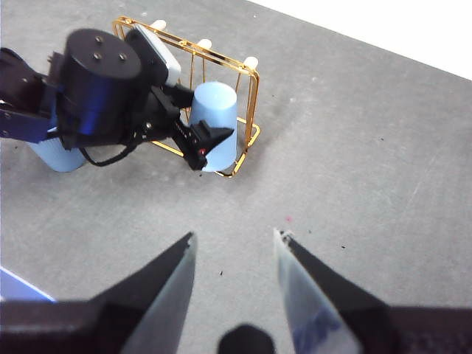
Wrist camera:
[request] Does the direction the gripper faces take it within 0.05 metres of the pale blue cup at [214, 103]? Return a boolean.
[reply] True
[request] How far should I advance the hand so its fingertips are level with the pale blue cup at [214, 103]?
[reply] 31.2 centimetres
